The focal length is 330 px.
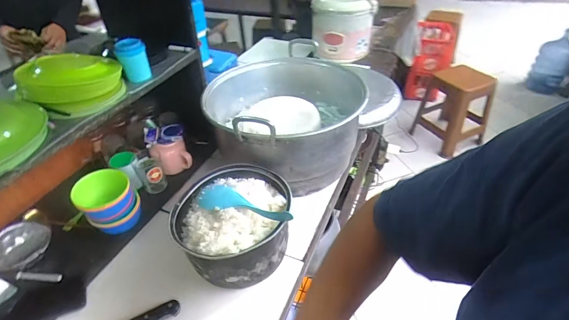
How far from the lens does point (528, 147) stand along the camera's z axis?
217mm

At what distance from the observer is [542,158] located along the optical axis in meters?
0.20

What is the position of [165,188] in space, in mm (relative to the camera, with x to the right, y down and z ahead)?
(-327, 78, 902)

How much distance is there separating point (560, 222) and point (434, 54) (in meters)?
2.74

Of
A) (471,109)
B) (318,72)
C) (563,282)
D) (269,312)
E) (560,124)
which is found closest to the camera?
(563,282)

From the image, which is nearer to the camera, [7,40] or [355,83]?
[355,83]

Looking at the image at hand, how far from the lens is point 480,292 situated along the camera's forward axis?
0.729ft

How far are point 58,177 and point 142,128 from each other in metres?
0.25

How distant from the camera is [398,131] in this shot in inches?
99.72

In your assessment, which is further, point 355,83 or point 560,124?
point 355,83

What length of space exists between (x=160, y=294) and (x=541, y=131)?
696 mm

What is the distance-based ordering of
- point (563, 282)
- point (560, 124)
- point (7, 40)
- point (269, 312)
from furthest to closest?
point (7, 40) > point (269, 312) > point (560, 124) > point (563, 282)

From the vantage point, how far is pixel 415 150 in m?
2.03

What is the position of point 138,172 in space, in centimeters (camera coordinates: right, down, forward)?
(-37.3, 3.2, 83.9)

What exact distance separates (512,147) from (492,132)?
8.277 ft

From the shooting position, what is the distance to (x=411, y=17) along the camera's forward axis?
229.9cm

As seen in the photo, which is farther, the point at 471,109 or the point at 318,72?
the point at 471,109

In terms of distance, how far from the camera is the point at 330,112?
1.04 metres

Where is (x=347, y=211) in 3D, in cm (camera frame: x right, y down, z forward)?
(27.8, 22.6, 144.1)

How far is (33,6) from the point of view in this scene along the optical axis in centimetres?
158.8

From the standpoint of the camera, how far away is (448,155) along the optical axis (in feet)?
7.66

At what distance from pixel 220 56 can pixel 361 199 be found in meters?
1.30

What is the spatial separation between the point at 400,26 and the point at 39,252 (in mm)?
2143
